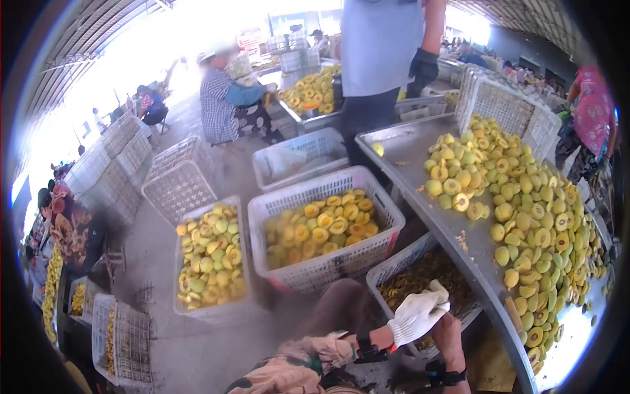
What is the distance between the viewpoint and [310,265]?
0.623m

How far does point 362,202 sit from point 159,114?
2941 millimetres

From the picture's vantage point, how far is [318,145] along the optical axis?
120.1cm

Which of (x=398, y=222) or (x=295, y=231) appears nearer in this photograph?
(x=398, y=222)

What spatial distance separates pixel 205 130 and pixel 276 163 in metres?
0.579

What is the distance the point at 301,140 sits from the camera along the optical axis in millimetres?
1140

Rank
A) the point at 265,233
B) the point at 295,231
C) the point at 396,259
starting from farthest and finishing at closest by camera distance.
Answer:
the point at 265,233 > the point at 295,231 > the point at 396,259

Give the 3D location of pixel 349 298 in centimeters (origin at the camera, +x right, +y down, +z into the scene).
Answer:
(6.9, 24.2, 42.2)

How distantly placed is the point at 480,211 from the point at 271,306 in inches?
32.67

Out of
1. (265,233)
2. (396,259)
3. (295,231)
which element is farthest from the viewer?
(265,233)

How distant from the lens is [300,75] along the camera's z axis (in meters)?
2.093

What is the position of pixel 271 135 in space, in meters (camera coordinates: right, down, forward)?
(-0.335, -0.409, 1.328)

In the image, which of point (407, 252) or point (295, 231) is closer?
point (407, 252)

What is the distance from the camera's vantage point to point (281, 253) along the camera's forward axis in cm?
74.3

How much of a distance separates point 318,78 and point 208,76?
69.4cm

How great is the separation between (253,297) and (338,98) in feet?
3.233

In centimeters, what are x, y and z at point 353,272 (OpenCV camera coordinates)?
(14.0, 32.1, 78.1)

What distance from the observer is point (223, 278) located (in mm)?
582

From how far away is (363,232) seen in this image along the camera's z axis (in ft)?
2.365

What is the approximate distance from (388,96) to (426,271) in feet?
2.432

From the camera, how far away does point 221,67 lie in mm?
958

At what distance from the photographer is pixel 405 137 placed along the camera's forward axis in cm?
78.3

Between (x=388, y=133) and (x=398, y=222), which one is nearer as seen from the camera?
(x=398, y=222)
